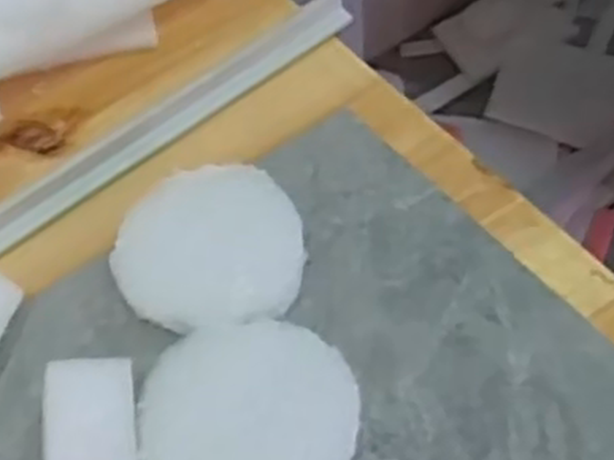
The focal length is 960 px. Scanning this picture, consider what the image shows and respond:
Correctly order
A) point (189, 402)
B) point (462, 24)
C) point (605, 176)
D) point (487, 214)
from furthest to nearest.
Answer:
point (462, 24)
point (605, 176)
point (487, 214)
point (189, 402)

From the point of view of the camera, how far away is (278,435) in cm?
33.5

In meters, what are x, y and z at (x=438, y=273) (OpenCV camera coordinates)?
(0.054, 0.018, 0.399)

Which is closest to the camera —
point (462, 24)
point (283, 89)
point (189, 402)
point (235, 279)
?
point (189, 402)

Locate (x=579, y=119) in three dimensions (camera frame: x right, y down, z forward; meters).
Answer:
(0.367, -0.149, 1.321)

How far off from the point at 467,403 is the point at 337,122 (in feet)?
0.50

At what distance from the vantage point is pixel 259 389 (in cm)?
34.4

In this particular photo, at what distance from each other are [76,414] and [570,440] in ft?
0.59

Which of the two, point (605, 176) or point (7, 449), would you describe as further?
point (605, 176)

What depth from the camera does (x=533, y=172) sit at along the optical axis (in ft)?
4.34

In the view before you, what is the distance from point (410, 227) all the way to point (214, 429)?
5.13 inches

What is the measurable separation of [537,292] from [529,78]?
1025mm

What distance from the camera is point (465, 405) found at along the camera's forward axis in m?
0.36

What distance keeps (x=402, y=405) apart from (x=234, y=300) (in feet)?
0.25

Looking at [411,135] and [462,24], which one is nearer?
[411,135]

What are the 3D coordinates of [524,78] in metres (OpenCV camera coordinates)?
(0.303, -0.212, 1.365)

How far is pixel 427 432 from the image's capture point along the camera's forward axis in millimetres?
357

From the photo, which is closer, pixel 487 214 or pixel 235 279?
pixel 235 279

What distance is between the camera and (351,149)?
1.448 feet

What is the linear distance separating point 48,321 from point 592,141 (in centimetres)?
103.3

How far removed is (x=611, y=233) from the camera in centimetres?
127.6

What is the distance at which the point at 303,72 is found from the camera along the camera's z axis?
0.48 meters

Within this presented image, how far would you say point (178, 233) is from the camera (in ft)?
1.29
